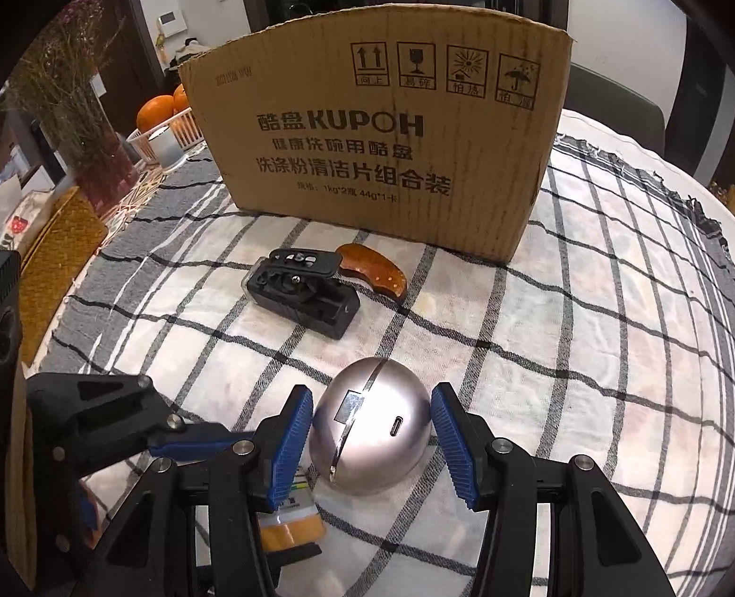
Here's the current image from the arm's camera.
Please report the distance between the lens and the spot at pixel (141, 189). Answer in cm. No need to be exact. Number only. 35
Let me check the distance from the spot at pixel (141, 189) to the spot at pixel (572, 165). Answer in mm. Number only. 621
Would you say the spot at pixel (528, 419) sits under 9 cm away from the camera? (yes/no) no
